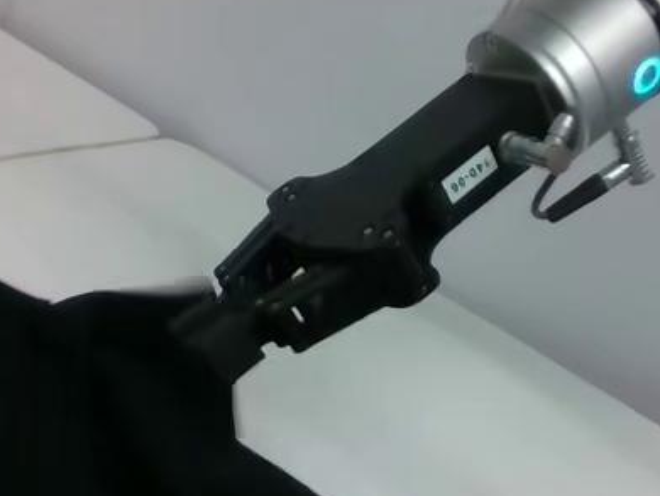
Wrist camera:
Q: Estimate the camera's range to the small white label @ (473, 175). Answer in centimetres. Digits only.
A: 41.5
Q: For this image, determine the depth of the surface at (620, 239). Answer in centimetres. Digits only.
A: 80.0
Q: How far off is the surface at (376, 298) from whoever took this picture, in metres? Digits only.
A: 0.402
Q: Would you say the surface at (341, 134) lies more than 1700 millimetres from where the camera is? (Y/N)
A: N
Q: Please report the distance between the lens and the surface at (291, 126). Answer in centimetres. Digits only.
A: 85.9
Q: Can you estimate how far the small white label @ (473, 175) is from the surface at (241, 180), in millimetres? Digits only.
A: 463
